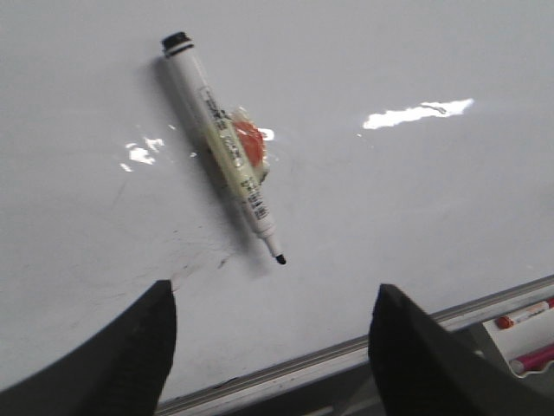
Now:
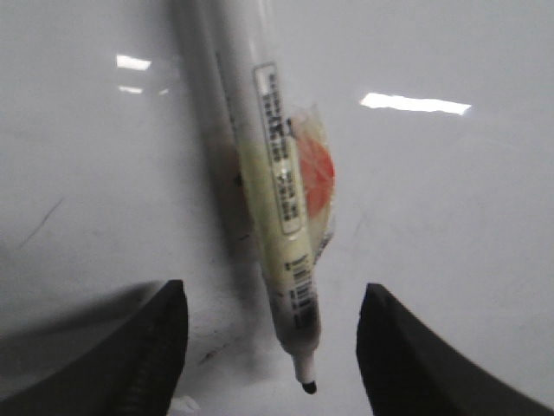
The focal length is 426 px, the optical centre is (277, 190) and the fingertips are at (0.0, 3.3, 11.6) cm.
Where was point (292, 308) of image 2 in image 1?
[252, 208]
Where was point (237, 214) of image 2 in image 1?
[217, 173]
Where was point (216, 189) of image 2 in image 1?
[202, 161]
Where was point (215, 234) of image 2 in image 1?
[207, 187]
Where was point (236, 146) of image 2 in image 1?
[201, 130]
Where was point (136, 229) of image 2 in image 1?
[165, 190]
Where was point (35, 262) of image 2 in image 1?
[120, 216]
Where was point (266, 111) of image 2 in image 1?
[209, 107]
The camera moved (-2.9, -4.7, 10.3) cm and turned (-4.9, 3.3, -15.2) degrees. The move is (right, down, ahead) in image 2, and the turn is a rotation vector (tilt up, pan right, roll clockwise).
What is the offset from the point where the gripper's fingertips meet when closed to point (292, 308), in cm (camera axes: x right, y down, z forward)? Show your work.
In image 1: (252, 208)
Lens distortion: small
With the camera's turn undone = (252, 208) rotated by (4.9, -3.3, 15.2) degrees = (228, 161)
Parallax in y = 161 - 308 = -147 px
Pixels from centre = 161 - 190 = -29 px
Depth = (focal length · move down - pixels from centre · move ahead) / parallax = (426 · (-4.7) - (-29) · 10.3) / (-147) = (-2002.2 - (-298.7)) / (-147) = -1703.5 / (-147) = 11.6 cm
Right of the camera = (x - centre x) · depth / focal length = (292 - 277) · 11.6 / 426 = 0.4 cm
Down from the camera = (y - centre y) · depth / focal length = (308 - 190) · 11.6 / 426 = 3.2 cm
Offset = (right, down, depth) - fingertips = (0.4, 3.2, 11.6) - (0.0, 3.3, 11.6) = (0.4, -0.1, 0.0) cm
Would the fingertips close on that exact spot? yes
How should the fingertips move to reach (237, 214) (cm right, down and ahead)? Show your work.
In image 1: (217, 173)
Lens distortion: small
With the camera's turn undone = (217, 173) rotated by (4.9, -3.3, 15.2) degrees = (203, 118)
Parallax in y = 118 - 214 = -96 px
Pixels from centre = 118 - 190 = -72 px
Depth = (focal length · move down - pixels from centre · move ahead) / parallax = (426 · (-4.7) - (-72) · 10.3) / (-96) = (-2002.2 - (-741.6)) / (-96) = -1260.6 / (-96) = 13.1 cm
Right of the camera = (x - centre x) · depth / focal length = (237 - 277) · 13.1 / 426 = -1.2 cm
Down from the camera = (y - centre y) · depth / focal length = (214 - 190) · 13.1 / 426 = 0.7 cm
Offset = (right, down, depth) - fingertips = (-1.2, 0.7, 13.1) - (0.0, 3.3, 11.6) = (-1.2, -2.6, 1.5) cm
Would the fingertips close on that exact spot? no
